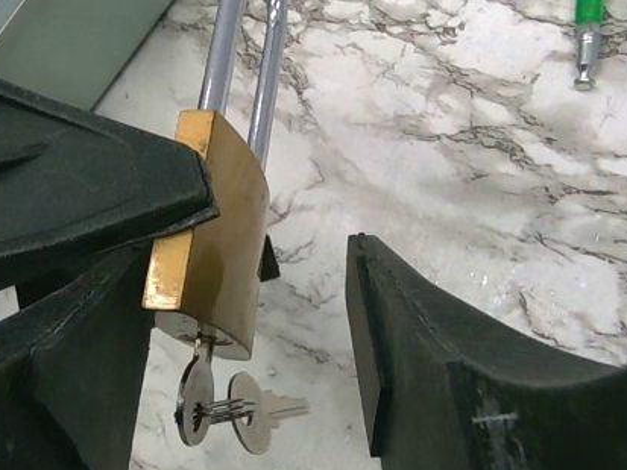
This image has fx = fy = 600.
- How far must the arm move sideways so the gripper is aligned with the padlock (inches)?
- Left by 0.3 inches
